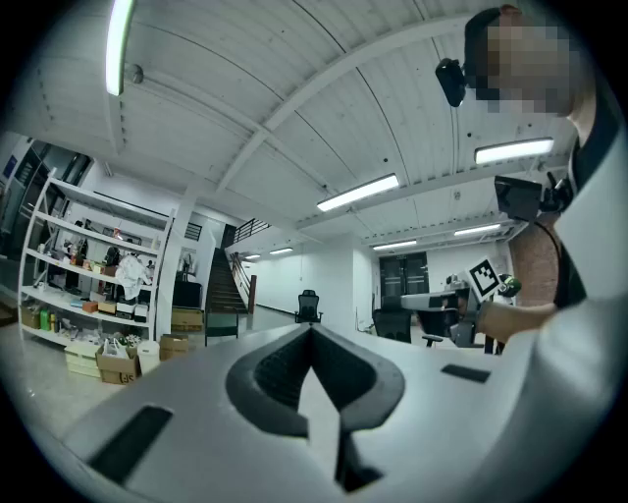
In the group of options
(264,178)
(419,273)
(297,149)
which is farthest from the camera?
(419,273)

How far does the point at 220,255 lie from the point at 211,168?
20.058ft

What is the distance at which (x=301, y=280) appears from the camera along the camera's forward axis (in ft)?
16.275

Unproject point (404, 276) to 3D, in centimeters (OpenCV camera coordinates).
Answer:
(354.0, 100.8, 519.2)

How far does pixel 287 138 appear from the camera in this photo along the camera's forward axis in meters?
1.522

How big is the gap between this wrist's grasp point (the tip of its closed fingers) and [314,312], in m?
3.610

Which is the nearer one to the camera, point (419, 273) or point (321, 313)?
point (321, 313)

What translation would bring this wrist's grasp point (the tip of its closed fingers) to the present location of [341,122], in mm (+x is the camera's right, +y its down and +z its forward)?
(299, -1457, 1193)

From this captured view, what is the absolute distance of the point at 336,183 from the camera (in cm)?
229.8

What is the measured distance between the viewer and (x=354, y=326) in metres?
3.460

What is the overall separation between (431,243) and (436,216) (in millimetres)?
1485

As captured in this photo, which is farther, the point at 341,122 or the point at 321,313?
the point at 321,313

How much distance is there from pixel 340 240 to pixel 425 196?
2494mm

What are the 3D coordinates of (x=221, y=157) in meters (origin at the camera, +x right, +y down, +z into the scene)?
(-1.353, -1.362, 1.747)

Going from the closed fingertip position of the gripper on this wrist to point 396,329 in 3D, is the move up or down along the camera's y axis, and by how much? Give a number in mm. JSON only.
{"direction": "down", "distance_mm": 807}

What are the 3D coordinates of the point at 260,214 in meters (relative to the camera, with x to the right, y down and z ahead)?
(-1.153, -0.781, 3.048)

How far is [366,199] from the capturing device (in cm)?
265.0

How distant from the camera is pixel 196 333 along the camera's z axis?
6.190 ft

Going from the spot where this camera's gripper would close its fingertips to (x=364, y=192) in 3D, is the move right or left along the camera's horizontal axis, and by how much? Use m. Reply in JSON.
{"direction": "right", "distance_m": 0.658}

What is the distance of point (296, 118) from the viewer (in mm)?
1277

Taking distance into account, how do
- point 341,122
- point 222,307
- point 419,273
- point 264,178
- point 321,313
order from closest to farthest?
point 341,122 < point 264,178 < point 321,313 < point 222,307 < point 419,273

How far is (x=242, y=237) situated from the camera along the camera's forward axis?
670.0 cm

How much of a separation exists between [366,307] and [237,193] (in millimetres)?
4537

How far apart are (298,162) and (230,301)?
4.664 m

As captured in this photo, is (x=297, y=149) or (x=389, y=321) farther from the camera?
(x=297, y=149)

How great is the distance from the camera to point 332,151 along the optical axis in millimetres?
1705

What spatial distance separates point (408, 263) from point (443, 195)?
356.7cm
